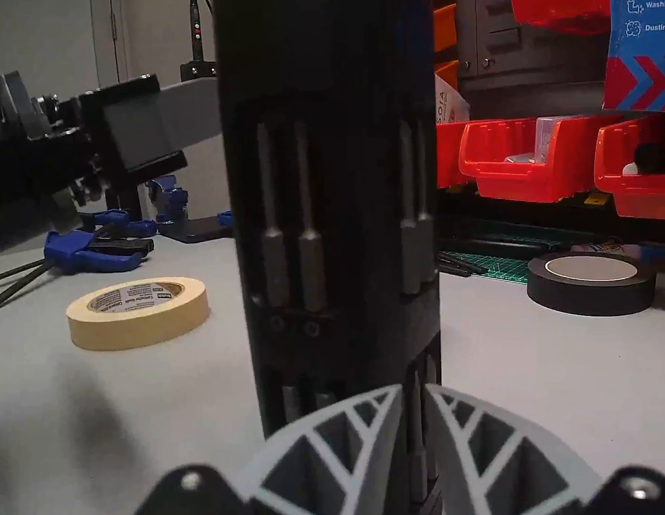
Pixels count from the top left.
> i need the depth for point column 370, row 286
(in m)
That's 0.125 m.
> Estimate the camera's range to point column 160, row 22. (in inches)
Approximately 71.1 in.
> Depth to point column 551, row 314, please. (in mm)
About 356 mm.
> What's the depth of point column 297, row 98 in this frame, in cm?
It's roughly 11.8 cm from the lens.
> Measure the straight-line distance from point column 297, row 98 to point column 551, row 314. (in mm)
Around 312 mm, point to point.
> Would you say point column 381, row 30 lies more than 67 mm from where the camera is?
yes
